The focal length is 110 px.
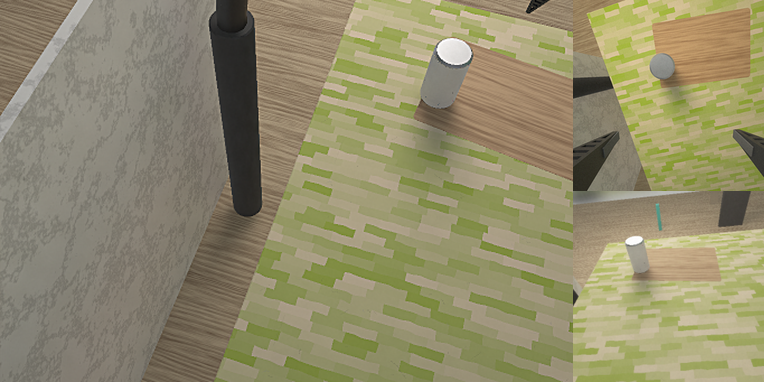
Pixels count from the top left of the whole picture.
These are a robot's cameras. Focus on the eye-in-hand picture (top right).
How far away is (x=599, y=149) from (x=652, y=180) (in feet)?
1.780

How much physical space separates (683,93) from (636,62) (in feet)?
0.668

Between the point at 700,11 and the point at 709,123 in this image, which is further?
the point at 709,123

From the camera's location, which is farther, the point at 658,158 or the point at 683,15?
the point at 658,158

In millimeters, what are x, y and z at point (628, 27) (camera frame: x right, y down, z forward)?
(-137, -233, 385)

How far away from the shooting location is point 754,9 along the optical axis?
1.192 feet

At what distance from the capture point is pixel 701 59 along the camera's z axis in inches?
15.64

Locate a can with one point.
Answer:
(662, 66)

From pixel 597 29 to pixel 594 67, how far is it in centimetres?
52.1

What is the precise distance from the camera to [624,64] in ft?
1.344

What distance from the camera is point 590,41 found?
1.127m

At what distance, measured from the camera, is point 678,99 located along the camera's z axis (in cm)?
42.8

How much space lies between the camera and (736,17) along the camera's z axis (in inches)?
14.53

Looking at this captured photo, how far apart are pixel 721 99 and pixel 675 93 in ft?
0.574

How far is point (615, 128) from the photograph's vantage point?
0.876 meters

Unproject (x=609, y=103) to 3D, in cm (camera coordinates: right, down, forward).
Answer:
(-46.1, 6.2, 87.4)

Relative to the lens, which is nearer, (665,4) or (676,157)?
(665,4)

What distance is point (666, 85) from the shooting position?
1.376ft
